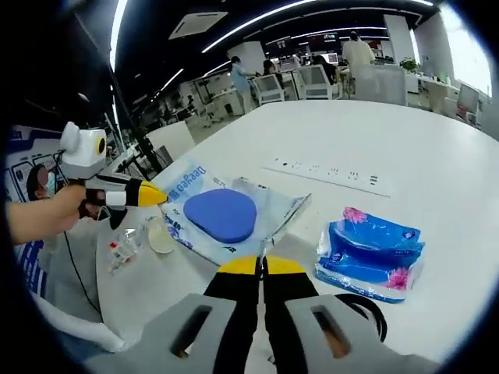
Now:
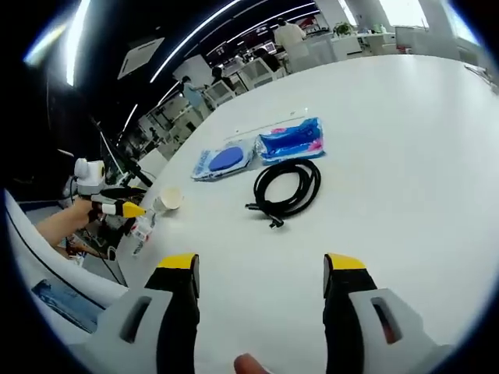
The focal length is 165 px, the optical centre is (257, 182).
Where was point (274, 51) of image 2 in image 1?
[336, 63]
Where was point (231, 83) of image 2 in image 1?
[282, 80]
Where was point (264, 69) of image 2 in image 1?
[322, 79]
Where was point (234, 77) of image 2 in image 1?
[287, 75]
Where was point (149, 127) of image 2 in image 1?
[188, 94]
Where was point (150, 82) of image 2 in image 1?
[202, 52]
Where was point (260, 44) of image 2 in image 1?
[322, 51]
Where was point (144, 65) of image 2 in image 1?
[200, 34]
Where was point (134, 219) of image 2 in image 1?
[125, 212]
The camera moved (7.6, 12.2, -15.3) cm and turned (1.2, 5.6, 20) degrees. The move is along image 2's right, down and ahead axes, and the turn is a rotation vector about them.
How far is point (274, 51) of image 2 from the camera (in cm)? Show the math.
Same point in image 1: (336, 63)
Lens distortion: too large to triangulate
Depth by eye: about 243.4 cm
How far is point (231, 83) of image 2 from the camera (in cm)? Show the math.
Same point in image 1: (282, 80)
Lens distortion: too large to triangulate
Depth by eye: about 272.7 cm
